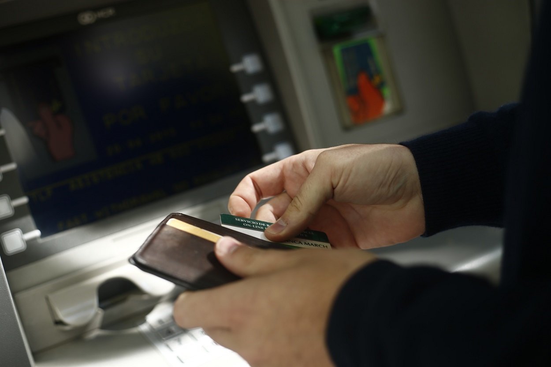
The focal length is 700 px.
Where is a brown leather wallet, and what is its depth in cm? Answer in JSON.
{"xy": [190, 252], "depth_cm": 44.0}
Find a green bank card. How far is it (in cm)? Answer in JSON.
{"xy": [260, 226], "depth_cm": 51.0}
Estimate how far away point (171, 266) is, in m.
0.428
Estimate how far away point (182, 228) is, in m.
0.458
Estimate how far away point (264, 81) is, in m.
0.695
